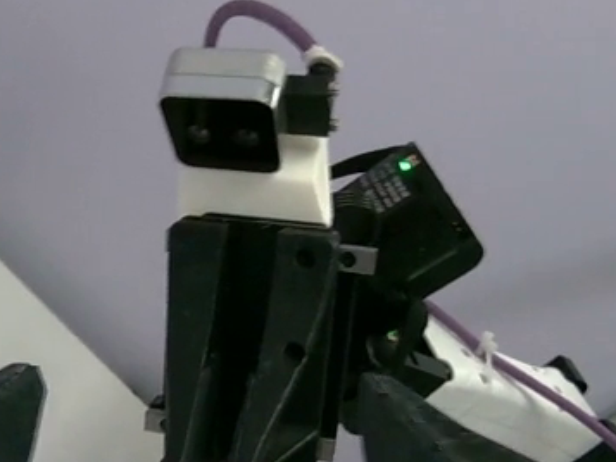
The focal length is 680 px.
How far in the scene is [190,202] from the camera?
0.858 ft

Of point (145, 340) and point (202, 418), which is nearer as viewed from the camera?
point (202, 418)

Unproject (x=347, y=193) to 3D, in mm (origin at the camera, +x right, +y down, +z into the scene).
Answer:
(17, -16, 322)

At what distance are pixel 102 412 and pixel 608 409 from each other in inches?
22.33

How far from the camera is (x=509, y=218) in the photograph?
2.408 feet

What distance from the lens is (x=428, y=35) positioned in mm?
692

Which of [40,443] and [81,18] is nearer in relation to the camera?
[40,443]

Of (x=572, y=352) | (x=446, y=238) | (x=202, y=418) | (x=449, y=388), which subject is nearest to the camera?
(x=202, y=418)

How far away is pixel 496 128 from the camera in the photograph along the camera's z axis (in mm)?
709

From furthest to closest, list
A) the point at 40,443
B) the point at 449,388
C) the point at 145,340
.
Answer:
1. the point at 145,340
2. the point at 40,443
3. the point at 449,388

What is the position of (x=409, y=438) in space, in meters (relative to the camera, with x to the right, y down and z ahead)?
(0.015, 0.032, 0.103)

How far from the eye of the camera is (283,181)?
25.3cm

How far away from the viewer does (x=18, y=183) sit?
2.562 ft

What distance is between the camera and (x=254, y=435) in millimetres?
210

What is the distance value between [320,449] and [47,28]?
2.061ft

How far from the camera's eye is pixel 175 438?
0.692 ft

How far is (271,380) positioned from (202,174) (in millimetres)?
85

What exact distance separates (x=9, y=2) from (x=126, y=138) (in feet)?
0.62

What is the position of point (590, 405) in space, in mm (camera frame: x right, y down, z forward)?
(316, 198, 783)

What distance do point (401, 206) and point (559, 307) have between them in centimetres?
51.1

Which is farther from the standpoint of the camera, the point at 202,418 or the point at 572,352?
the point at 572,352

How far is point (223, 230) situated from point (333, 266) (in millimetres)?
41

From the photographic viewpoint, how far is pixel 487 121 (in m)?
0.71
